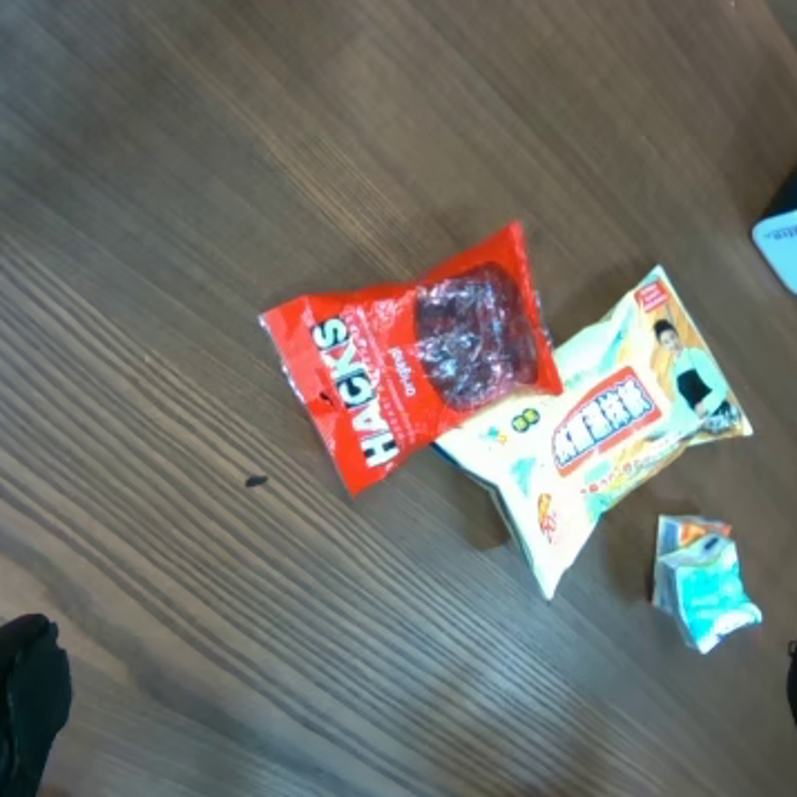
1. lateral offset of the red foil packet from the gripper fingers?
1.1 centimetres left
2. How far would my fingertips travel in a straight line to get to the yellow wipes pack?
around 39.3 centimetres
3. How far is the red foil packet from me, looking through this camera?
around 41.2 centimetres
